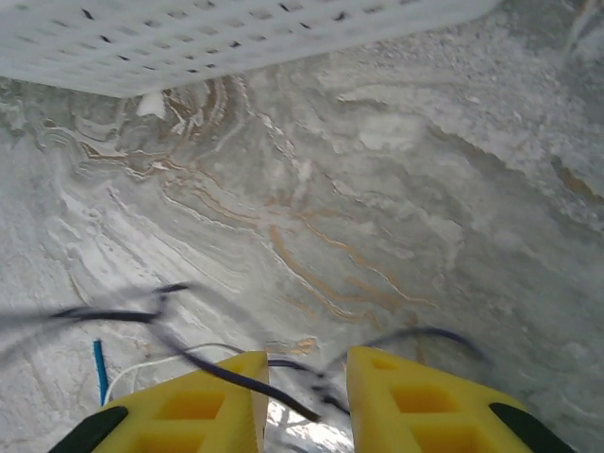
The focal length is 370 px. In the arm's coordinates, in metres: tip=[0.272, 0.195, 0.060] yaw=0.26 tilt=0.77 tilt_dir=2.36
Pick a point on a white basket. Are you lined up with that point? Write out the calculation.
White basket: pixel (111, 47)
Where the gripper would land if it went straight down: (362, 346)
Offset right in the image: about -0.066 m
Offset up in the image: about 0.105 m
Image right, in the arm's axes = (cos(yaw), sin(yaw)) = (cos(0.26), sin(0.26)) = (0.966, 0.257)
Image up, in the arm's axes = (-sin(yaw), cos(yaw)) = (-0.257, 0.966)
Move = offset right * image right + offset up * image up = -0.066 * (0.966, 0.257) + 0.105 * (-0.257, 0.966) = (-0.091, 0.084) m
New position = tip + move = (0.272, 0.195) + (-0.091, 0.084) = (0.181, 0.279) m
Distance to move = sqrt((-0.091)^2 + 0.084^2) = 0.124 m
Lined up (within 0.02 m)? 0.124 >= 0.02, so no
